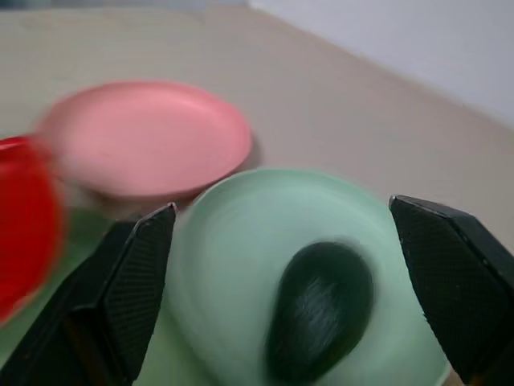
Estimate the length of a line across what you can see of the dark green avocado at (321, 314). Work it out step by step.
Real size ≈ 5.1 cm
Edge pixels: (275, 304), (365, 325)
Apparent size = √((365 − 275)² + (325 − 304)²) = 92 px
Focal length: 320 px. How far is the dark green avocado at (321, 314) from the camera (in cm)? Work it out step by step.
Distance = focal length × real size ÷ apparent size = 320 × 5.1 ÷ 92 = 17.7 cm
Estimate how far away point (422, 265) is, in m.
0.084
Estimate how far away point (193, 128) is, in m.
0.349
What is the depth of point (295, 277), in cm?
18.3
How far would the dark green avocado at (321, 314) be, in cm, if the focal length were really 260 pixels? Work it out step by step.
Distance = focal length × real size ÷ apparent size = 260 × 5.1 ÷ 92 = 14.4 cm
